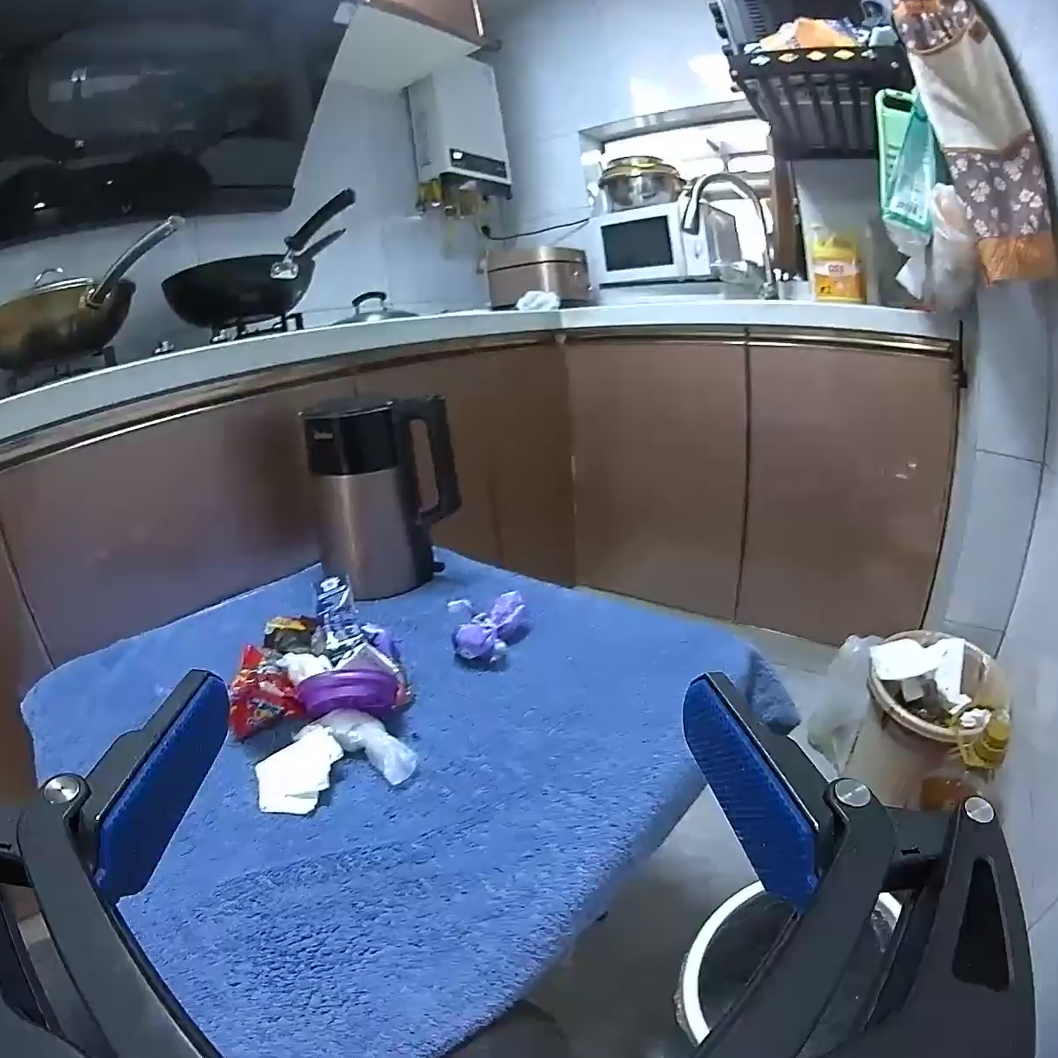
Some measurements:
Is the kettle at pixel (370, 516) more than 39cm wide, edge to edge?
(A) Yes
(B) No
B
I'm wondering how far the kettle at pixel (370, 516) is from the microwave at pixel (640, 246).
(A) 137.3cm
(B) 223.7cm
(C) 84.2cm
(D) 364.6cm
A
